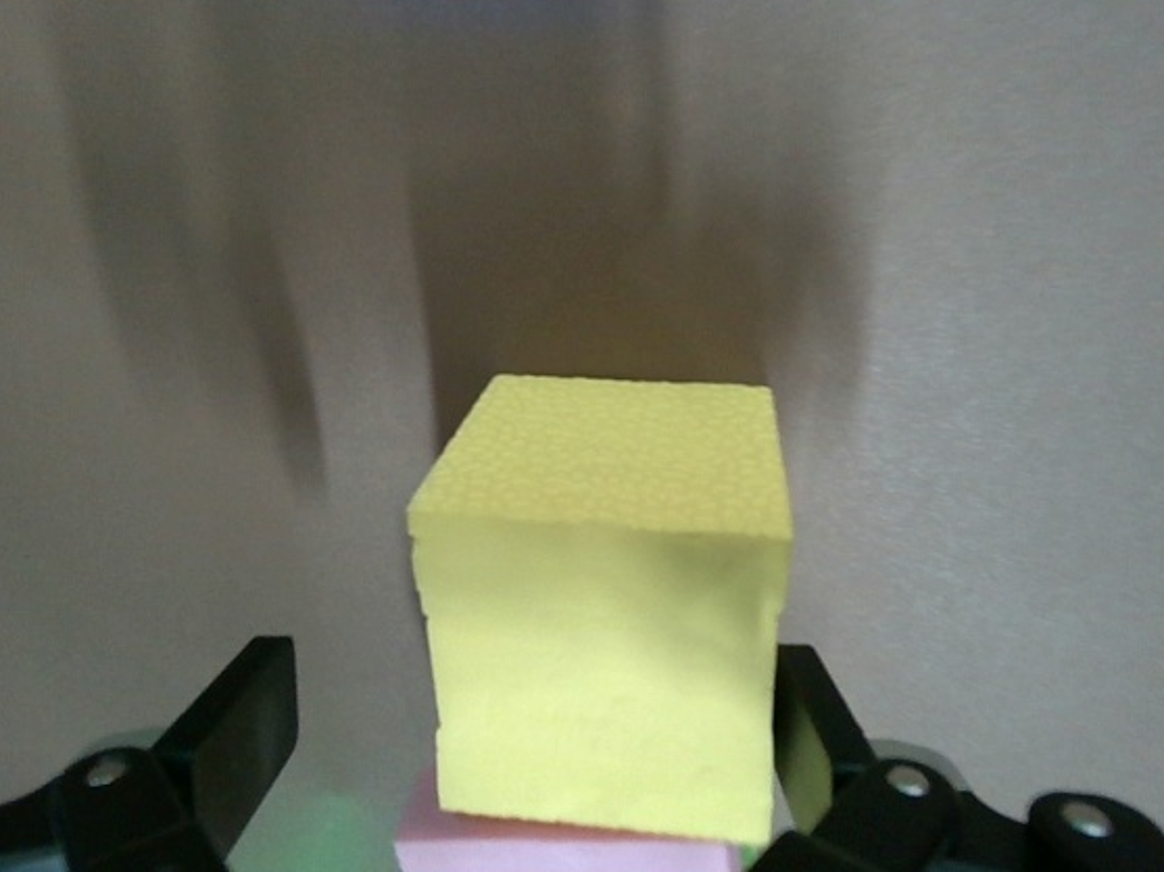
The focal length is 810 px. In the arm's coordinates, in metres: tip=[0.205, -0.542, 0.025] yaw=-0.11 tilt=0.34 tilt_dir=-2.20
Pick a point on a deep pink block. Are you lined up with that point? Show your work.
Deep pink block: pixel (439, 841)
Going straight down, the gripper lands at: (535, 685)
Offset right in the picture ~ -0.010 m
Offset up in the picture ~ -0.008 m
Picture right, in the arm's axes = (cos(yaw), sin(yaw)) = (cos(-0.11), sin(-0.11)) = (0.994, -0.110)
Picture up, in the arm's axes = (-sin(yaw), cos(yaw)) = (0.110, 0.994)
Move = offset right * picture right + offset up * picture up = -0.010 * (0.994, -0.110) + (-0.008) * (0.110, 0.994) = (-0.011, -0.007) m
Goal = tip + move = (0.205, -0.542) + (-0.011, -0.007) = (0.194, -0.549) m
Length of the move = sqrt((-0.011)**2 + (-0.007)**2) = 0.013 m
Lined up (within 0.02 m)? 0.013 < 0.02, so yes
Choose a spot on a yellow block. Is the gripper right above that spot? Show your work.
Yellow block: pixel (601, 526)
Going straight down, the gripper lands at: (535, 685)
Offset right in the picture ~ 0.018 m
Offset up in the picture ~ 0.054 m
Picture right, in the arm's axes = (cos(yaw), sin(yaw)) = (cos(-0.11), sin(-0.11)) = (0.994, -0.110)
Picture up, in the arm's axes = (-sin(yaw), cos(yaw)) = (0.110, 0.994)
Move = offset right * picture right + offset up * picture up = 0.018 * (0.994, -0.110) + 0.054 * (0.110, 0.994) = (0.024, 0.052) m
Goal = tip + move = (0.205, -0.542) + (0.024, 0.052) = (0.229, -0.490) m
Length of the move = sqrt(0.024**2 + 0.052**2) = 0.057 m
Lined up (within 0.02 m)? 0.057 >= 0.02, so no
